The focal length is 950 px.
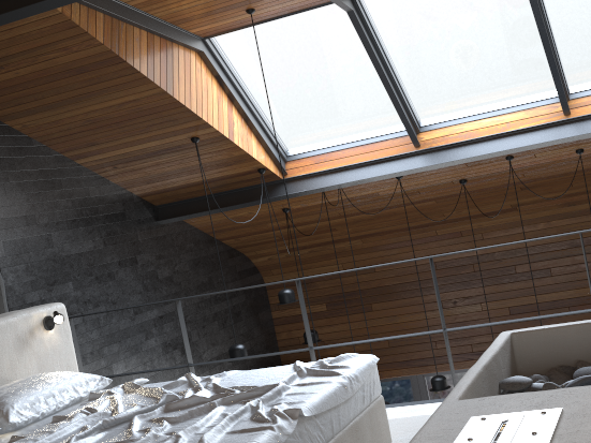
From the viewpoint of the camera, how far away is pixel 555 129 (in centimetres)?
798

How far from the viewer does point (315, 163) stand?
8.82 m

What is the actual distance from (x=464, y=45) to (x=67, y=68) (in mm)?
3157

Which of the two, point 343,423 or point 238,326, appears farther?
point 238,326

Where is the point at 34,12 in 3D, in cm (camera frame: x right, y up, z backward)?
(-155, 125, -571)

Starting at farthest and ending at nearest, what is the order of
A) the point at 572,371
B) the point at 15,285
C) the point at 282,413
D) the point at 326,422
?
the point at 15,285, the point at 572,371, the point at 326,422, the point at 282,413

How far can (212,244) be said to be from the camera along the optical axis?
10.4 m

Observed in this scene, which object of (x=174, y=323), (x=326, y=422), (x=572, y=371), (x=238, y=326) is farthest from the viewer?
(x=238, y=326)

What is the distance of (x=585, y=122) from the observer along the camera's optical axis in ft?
25.9

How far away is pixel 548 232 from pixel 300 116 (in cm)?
328

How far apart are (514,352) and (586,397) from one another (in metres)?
1.48

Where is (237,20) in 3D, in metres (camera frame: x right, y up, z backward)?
(-0.45, 1.56, -7.47)

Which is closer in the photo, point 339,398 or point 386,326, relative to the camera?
point 339,398

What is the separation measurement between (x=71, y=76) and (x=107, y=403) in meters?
3.08

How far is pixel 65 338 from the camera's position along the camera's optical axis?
18.1 ft

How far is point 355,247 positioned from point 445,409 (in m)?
7.48

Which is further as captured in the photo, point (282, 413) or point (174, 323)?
point (174, 323)

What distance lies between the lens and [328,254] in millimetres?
10964

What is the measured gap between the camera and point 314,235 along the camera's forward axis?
10.5m

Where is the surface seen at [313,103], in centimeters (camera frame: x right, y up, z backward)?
(16, 104, -842)

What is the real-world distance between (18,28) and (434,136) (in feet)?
12.4

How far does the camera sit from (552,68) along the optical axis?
7533 millimetres

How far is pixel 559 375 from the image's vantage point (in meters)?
4.33
